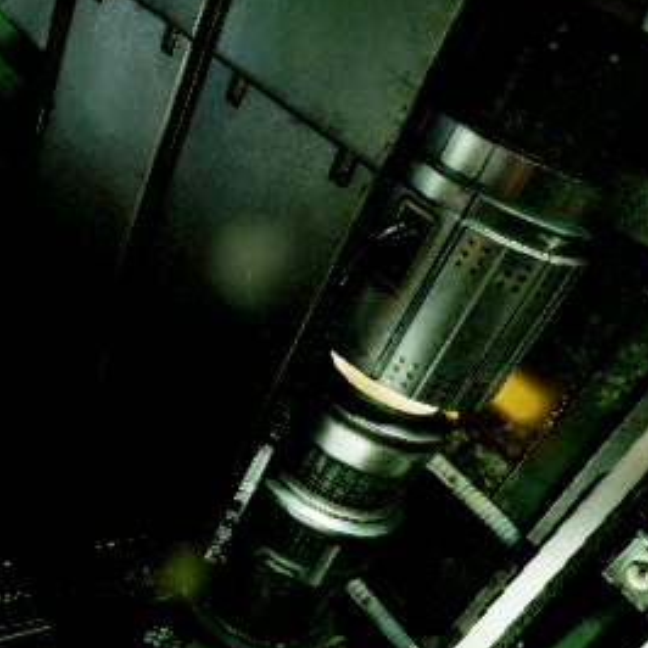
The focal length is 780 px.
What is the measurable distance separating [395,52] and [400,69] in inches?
3.5

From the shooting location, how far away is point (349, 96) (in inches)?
163

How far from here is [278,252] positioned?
4456 millimetres

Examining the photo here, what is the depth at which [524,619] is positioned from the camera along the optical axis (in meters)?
2.92

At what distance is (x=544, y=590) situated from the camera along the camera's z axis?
2.80 meters

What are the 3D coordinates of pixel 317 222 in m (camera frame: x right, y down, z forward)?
(-0.06, -0.51, 4.26)

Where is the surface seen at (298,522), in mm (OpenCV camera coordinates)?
(-113, 833, 3188)

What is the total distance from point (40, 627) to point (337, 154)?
272 centimetres

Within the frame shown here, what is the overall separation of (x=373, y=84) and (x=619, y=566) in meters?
2.50

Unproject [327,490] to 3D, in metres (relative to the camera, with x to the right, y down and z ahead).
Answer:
(0.01, 0.69, 3.19)

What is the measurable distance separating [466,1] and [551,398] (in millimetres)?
1735

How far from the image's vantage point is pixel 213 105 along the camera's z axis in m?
4.87

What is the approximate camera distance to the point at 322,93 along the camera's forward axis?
14.0 ft

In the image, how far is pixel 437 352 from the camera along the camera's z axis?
282 cm

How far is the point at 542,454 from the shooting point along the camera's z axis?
338cm

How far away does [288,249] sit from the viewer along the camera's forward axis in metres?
4.40

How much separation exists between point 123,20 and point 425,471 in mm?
3826

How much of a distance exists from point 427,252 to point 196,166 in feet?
8.62
